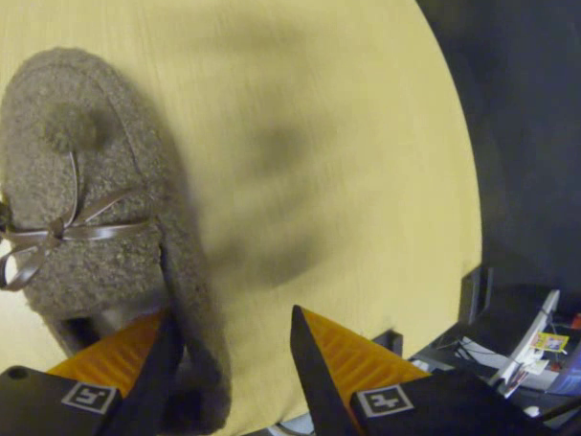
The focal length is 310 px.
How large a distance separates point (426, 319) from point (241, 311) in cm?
21.1

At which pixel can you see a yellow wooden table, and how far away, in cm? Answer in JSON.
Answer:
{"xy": [322, 126], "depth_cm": 22.3}

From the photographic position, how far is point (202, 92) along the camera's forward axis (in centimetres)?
18.2

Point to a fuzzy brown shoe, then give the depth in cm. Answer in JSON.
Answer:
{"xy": [78, 193], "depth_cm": 9.7}

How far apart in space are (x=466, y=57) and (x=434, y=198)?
63.1cm

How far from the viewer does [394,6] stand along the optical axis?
0.831ft

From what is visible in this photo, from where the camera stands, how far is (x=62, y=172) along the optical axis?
0.097m

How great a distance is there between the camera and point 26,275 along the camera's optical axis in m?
0.089

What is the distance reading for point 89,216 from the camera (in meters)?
0.100

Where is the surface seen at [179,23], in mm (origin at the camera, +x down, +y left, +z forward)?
(-155, 74, 169)

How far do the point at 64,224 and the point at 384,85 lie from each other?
0.265 meters

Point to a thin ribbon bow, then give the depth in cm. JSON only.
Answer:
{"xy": [55, 240], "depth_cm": 9.2}

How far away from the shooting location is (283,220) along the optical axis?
8.51 inches

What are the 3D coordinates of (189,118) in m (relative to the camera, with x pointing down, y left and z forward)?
(-0.072, 0.063, 0.181)

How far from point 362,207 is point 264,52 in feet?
0.509

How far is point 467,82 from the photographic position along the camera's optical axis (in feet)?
2.123

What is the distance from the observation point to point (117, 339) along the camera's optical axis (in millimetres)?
103

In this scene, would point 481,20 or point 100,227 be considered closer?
point 100,227

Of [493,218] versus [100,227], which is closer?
[100,227]

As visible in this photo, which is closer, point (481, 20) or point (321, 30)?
point (321, 30)
